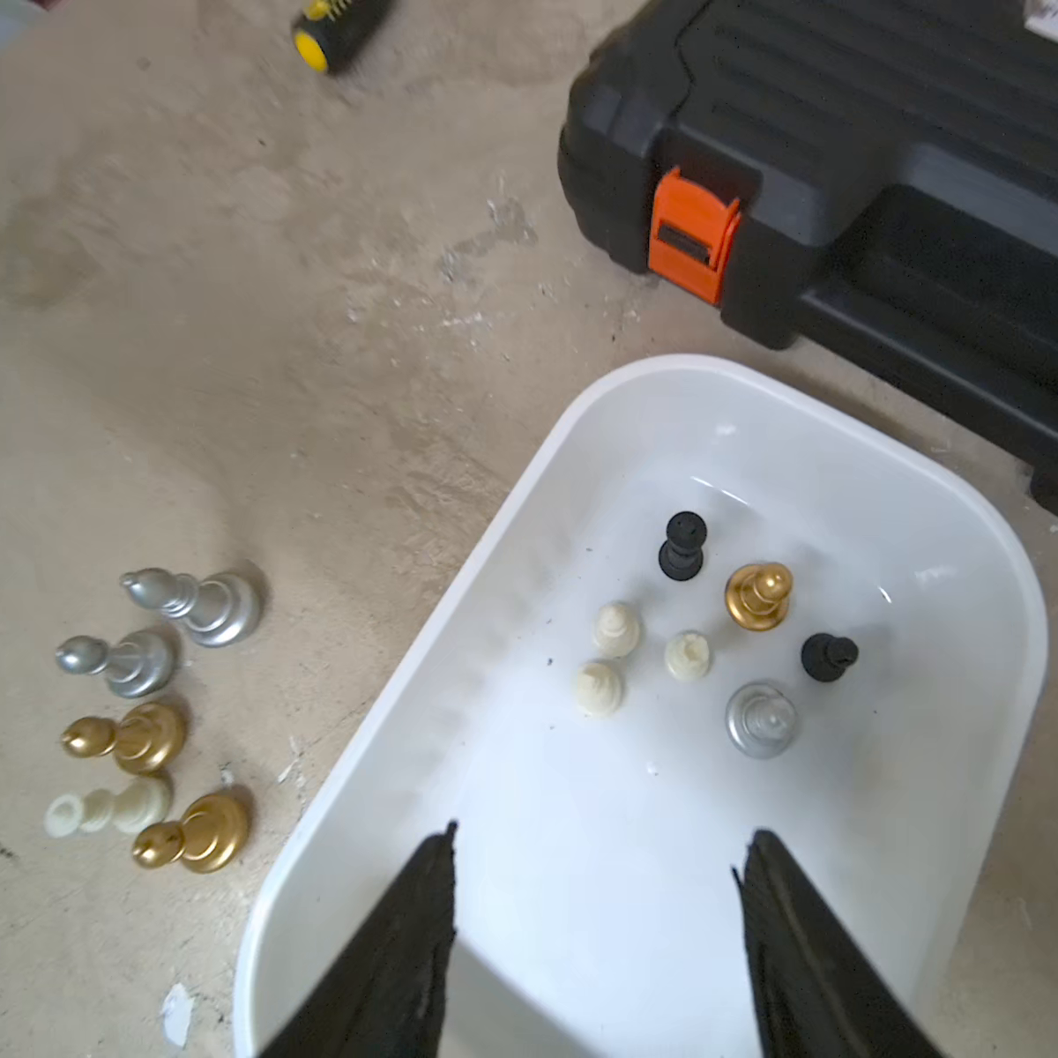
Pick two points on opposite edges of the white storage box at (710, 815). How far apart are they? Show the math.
Actual size ≈ 16.5 cm
Edge pixels: (398, 667), (958, 933)
Size in the image = √((958 - 398)² + (933 - 667)²) = 620 px
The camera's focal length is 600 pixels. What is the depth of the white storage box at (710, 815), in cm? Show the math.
Depth = focal length × actual size / size in the image = 600 × 16.5 / 620 = 16.0 cm
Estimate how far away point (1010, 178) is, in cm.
21.2
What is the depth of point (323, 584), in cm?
25.7
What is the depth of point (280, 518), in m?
0.267
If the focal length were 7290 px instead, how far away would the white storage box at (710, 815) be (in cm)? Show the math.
Depth = focal length × actual size / size in the image = 7290 × 16.5 / 620 = 194.0 cm
